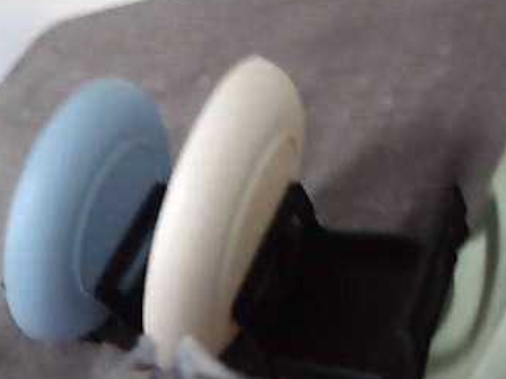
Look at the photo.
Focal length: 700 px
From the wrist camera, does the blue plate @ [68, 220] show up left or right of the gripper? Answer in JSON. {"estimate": "left"}
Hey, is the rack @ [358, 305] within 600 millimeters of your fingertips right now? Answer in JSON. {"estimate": true}
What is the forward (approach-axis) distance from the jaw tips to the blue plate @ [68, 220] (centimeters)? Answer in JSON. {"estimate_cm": 30.3}
